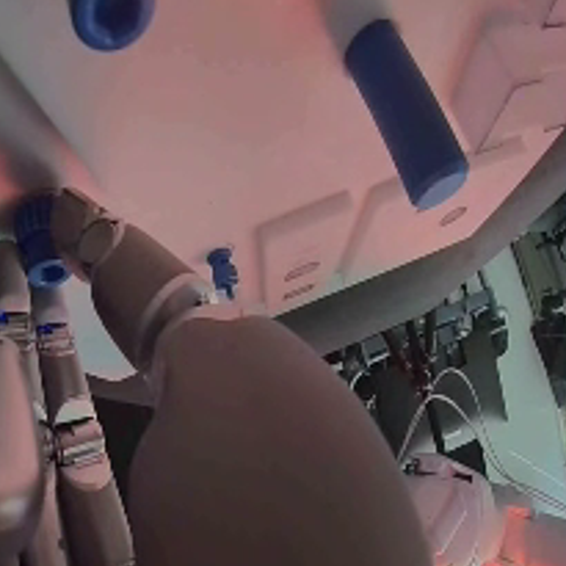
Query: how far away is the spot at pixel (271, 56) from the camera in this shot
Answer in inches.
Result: About 3.6 in.
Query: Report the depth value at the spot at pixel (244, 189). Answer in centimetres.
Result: About 15.2 cm.
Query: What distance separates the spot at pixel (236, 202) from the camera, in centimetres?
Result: About 16.0 cm.
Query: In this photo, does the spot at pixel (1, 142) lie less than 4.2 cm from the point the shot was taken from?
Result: Nope.
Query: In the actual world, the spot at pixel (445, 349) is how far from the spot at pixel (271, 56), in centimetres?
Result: About 175.3 cm.
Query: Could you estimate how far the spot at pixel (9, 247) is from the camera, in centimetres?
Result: About 10.3 cm.
